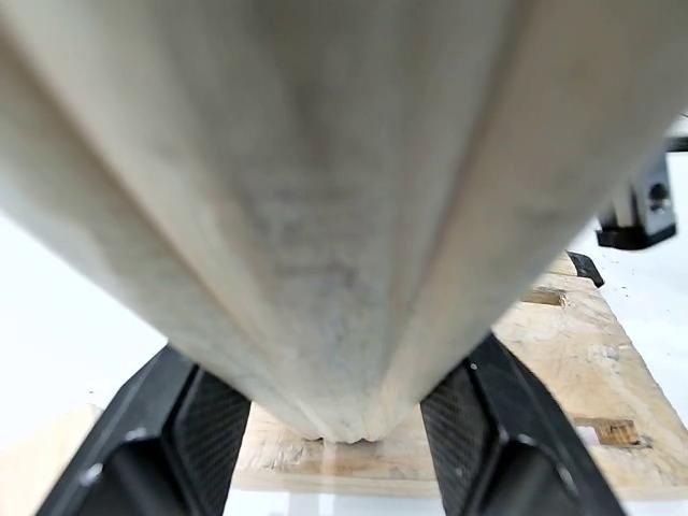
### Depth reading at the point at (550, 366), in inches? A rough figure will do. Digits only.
5

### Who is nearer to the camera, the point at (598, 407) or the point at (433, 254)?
point at (433, 254)

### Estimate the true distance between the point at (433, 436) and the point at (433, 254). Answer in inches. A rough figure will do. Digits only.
2

